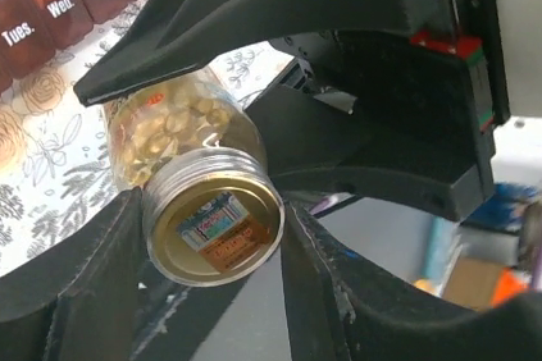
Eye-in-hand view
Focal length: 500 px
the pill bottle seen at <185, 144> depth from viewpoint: 15.0 cm
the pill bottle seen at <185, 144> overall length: 6.8 cm
